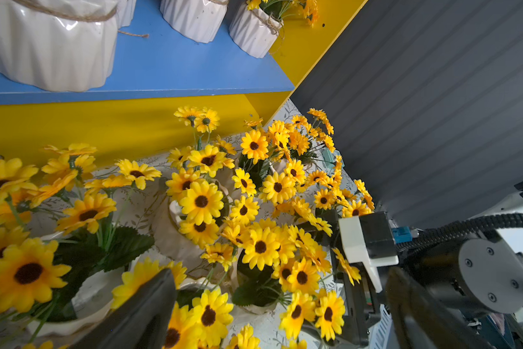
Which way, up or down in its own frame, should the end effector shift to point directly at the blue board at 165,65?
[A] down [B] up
[B]
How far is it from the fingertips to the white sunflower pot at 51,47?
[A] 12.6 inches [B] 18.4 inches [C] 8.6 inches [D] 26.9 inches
[C]
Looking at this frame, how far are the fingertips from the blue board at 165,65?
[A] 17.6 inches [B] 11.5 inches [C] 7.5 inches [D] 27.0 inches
[B]
